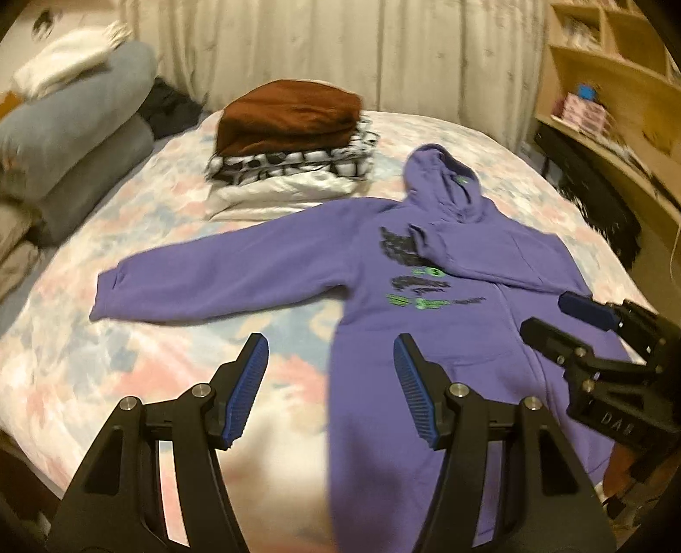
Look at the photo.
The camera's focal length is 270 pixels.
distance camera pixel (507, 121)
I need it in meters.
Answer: 1.225
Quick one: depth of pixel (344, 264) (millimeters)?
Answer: 383
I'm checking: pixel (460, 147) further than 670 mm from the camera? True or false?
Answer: True
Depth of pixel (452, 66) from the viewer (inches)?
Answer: 43.7
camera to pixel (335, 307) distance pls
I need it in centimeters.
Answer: 35.6
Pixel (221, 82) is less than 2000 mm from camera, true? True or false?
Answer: True
